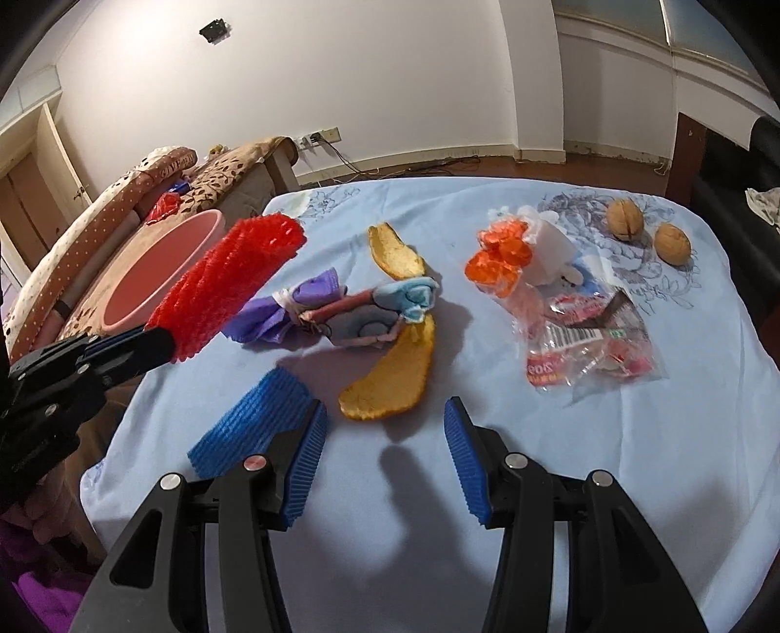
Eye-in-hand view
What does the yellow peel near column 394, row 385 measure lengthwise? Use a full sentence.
In real life, the yellow peel near column 394, row 385 is about 5.7 cm long.
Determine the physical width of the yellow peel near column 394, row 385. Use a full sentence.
Edge to edge, the yellow peel near column 394, row 385 spans 3.0 cm.
